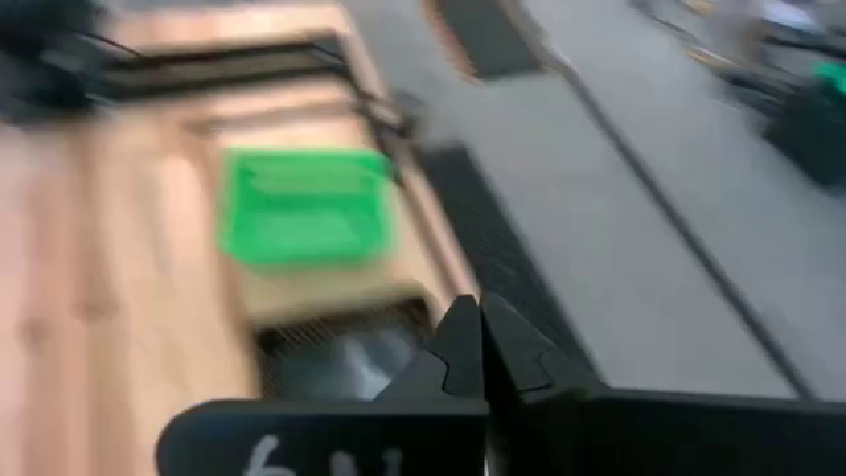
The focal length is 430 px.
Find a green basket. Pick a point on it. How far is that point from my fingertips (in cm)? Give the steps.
Where the fingertips would meet: pixel (470, 312), depth ≈ 10.9 cm
Green basket: pixel (307, 217), depth ≈ 48.1 cm
Ahead = object depth - fingertip depth = 48.1 - 10.9 = 37.2 cm
Right of the fingertips ≈ -14.7 cm
Down from the fingertips ≈ -4.3 cm
Total distance = √(ahead² + right² + down²) = √(37.2² + (-14.7)² + (-4.3)²) = 40.2 cm
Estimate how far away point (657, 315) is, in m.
1.54
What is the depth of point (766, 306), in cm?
164.7
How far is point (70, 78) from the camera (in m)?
0.52
